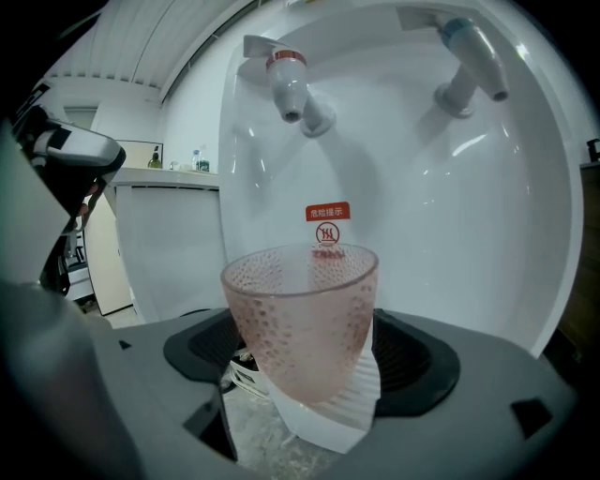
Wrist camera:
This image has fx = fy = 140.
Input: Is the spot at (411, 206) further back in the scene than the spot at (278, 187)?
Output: no
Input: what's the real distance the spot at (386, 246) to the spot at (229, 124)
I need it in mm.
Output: 171
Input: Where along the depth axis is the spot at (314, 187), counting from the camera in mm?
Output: 104
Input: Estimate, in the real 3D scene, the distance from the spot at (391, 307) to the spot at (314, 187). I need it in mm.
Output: 107
